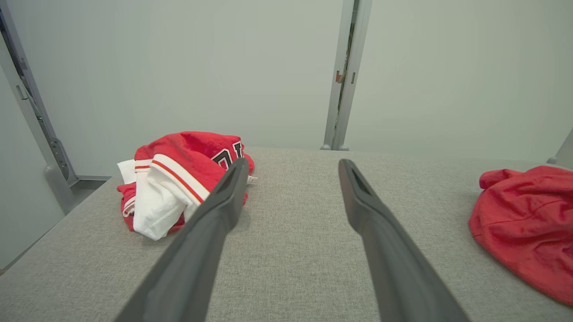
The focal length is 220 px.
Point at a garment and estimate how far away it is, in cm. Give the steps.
Pixel: (181, 163)
Edges: (124, 215), (228, 135)
Apparent size = √((228 - 124)² + (215 - 135)²) = 131 px
True size ≈ 15.4 cm
Depth = focal length · true size / apparent size = 220 · 15.4 / 131 = 25.9 cm
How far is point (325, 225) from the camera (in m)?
0.275
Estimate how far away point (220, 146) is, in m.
0.265
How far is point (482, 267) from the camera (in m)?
0.231
